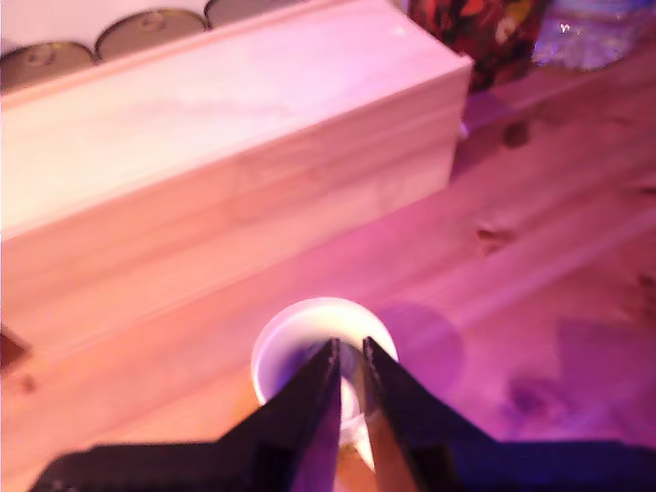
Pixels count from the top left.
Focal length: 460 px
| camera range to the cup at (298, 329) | 29.7 centimeters. |
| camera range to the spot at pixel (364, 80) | 33.9 centimeters. |
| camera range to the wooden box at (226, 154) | 29.8 centimeters. |
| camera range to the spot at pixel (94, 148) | 31.4 centimeters. |
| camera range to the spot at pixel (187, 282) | 37.5 centimeters. |
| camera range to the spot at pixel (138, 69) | 37.5 centimeters. |
